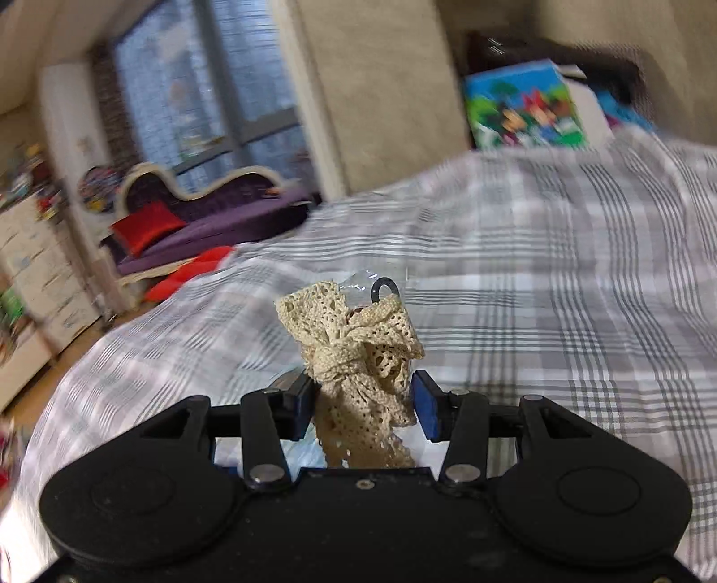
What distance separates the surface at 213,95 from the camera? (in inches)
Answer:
The surface at 213,95 is at a depth of 66.4 inches.
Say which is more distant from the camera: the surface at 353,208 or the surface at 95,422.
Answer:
Of the surface at 353,208 and the surface at 95,422, the more remote from the camera is the surface at 353,208.
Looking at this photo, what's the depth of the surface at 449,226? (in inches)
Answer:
In this image, the depth of the surface at 449,226 is roughly 18.4 inches.
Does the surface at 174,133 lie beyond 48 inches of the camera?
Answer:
yes
